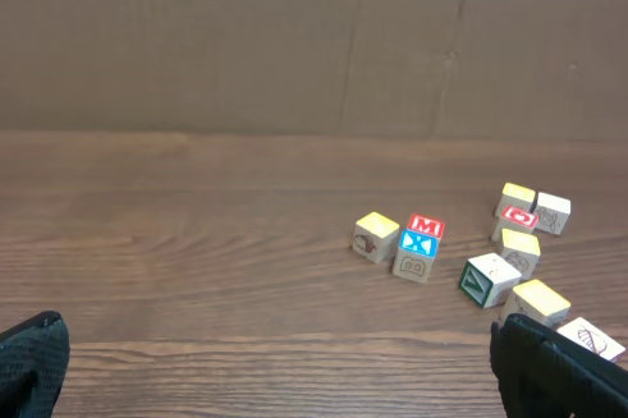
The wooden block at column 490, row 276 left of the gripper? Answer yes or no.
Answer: no
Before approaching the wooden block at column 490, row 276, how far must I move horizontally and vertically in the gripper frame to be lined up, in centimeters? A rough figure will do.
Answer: Right by 17 centimeters, down by 13 centimeters.
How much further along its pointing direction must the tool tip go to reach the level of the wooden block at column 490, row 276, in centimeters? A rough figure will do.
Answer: Approx. 19 centimeters.
